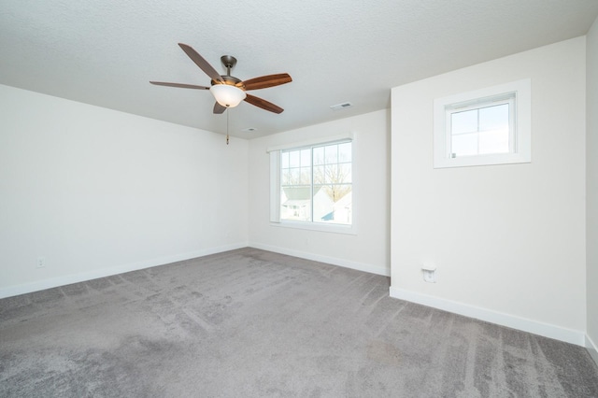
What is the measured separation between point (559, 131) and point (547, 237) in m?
0.94

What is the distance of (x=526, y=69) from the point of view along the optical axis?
7.22 ft

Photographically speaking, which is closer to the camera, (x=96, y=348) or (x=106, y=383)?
(x=106, y=383)

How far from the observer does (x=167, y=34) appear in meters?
1.96

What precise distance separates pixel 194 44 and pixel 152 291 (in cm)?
293

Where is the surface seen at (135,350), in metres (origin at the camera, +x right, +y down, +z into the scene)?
(-1.31, 1.22, 1.90)

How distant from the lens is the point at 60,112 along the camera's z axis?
3287 millimetres

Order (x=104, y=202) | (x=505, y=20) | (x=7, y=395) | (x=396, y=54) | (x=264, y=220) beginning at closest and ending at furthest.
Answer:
1. (x=7, y=395)
2. (x=505, y=20)
3. (x=396, y=54)
4. (x=104, y=202)
5. (x=264, y=220)

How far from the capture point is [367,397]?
146cm

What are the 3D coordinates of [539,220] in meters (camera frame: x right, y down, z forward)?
(2.19, 0.19, 2.15)

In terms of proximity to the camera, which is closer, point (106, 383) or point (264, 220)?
point (106, 383)

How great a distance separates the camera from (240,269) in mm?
3971

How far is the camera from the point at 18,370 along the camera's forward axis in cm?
168

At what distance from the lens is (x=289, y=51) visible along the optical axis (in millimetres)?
2207

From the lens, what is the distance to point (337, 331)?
2.18 meters

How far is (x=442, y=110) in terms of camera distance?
2.61m

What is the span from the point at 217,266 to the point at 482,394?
369 centimetres

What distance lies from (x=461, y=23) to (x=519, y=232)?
1915mm

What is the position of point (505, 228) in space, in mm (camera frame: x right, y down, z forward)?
(2009, 287, 2311)

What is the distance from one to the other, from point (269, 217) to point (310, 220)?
3.51ft

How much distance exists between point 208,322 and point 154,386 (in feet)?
2.58

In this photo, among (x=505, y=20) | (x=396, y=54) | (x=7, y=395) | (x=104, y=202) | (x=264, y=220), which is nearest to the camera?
(x=7, y=395)

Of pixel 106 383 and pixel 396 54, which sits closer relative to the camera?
pixel 106 383
